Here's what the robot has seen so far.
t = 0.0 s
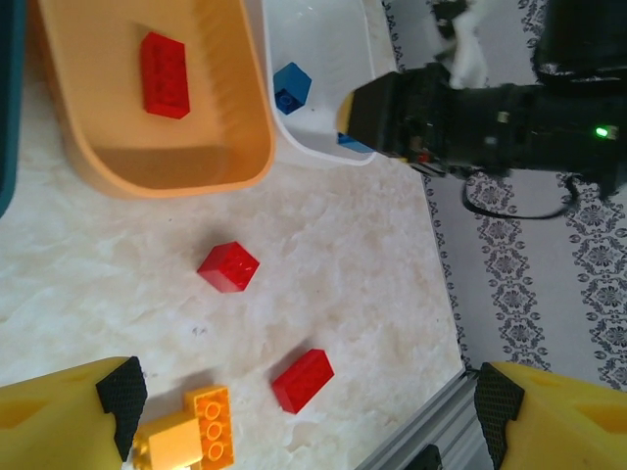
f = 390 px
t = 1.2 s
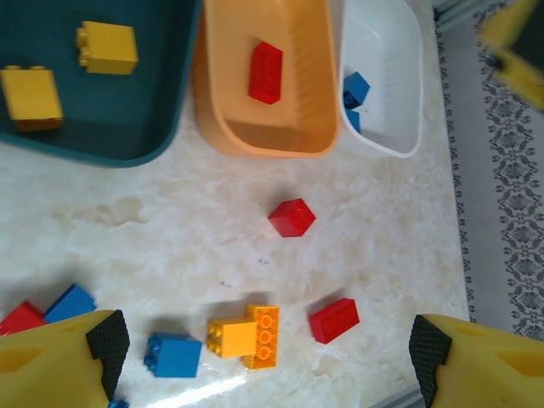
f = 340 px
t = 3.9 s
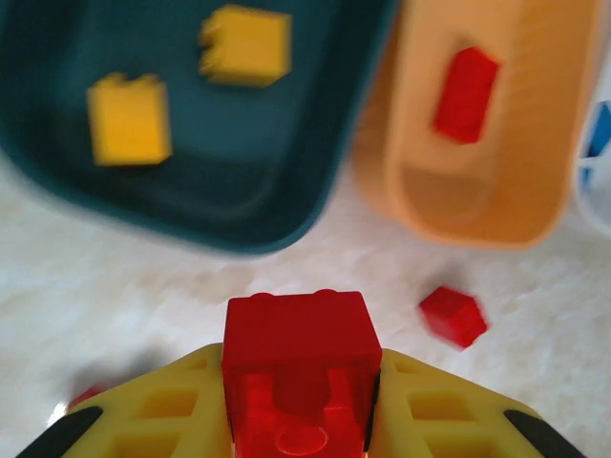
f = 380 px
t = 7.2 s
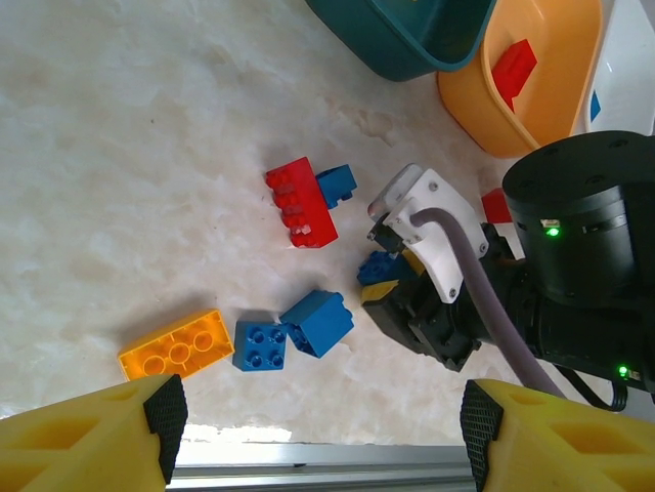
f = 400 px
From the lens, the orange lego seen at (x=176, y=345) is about 25 cm away.
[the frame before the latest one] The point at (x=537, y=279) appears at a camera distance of 37 cm.
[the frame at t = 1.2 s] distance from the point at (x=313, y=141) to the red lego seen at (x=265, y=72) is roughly 10 cm
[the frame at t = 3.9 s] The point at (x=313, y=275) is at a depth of 28 cm.
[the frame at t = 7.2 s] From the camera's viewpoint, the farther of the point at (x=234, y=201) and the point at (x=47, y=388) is the point at (x=234, y=201).
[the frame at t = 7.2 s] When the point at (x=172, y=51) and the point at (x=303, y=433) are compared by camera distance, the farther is the point at (x=303, y=433).
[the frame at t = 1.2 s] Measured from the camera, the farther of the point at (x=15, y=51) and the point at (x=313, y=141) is the point at (x=313, y=141).
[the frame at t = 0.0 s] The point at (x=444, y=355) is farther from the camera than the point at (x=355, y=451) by 16 cm.
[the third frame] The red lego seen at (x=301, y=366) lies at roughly 7 cm from the camera.
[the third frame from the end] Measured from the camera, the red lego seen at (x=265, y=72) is 39 cm away.
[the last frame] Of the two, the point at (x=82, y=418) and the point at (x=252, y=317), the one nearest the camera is the point at (x=82, y=418).
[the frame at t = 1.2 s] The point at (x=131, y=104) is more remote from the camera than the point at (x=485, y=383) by 26 cm.
